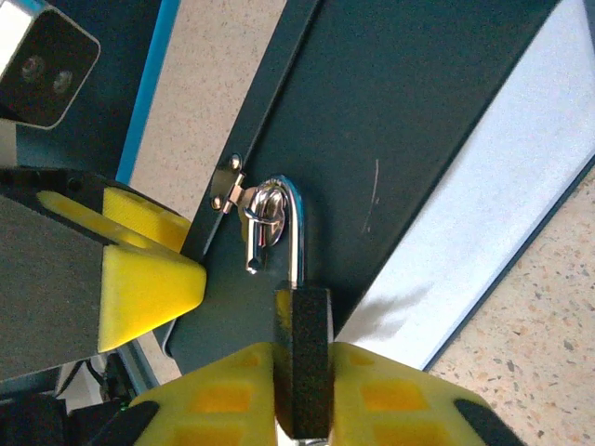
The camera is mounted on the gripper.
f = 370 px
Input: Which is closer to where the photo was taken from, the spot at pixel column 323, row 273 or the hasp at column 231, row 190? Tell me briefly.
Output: That's the spot at pixel column 323, row 273.
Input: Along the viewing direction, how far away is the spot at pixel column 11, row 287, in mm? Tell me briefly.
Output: About 106 millimeters from the camera.
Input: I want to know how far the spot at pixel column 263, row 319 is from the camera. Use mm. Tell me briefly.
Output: 114 millimeters from the camera.
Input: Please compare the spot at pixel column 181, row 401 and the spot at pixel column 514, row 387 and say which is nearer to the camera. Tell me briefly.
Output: The spot at pixel column 181, row 401 is closer to the camera.
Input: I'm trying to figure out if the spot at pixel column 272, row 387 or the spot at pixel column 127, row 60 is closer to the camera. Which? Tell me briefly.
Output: That would be the spot at pixel column 272, row 387.
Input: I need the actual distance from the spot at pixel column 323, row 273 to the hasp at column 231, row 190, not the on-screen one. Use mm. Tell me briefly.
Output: I'd say 46 millimeters.
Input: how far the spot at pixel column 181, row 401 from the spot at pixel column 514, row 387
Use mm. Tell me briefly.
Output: Roughly 169 millimeters.
